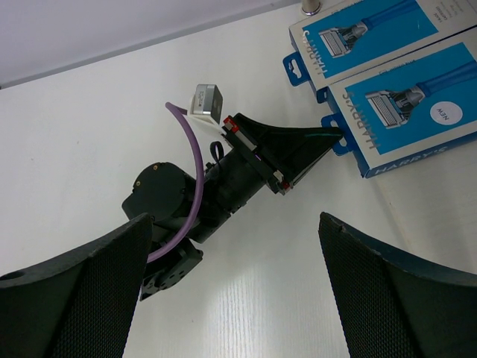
Is the box at (408, 110) left or right of the gripper, and by how much?
Right by 18.8 cm
Quick one: depth of the box at (408, 110)?
About 31.3 cm
